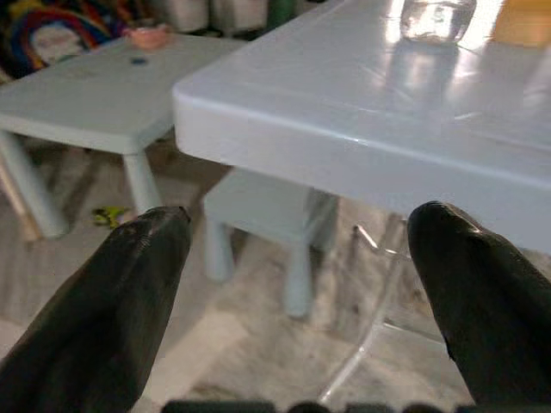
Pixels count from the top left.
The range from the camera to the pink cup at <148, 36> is 111 centimeters.
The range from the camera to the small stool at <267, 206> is 84 centimeters.
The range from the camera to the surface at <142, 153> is 78 centimeters.
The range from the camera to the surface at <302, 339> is 90 centimeters.
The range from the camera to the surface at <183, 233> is 10 centimeters.
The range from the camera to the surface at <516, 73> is 27 centimeters.
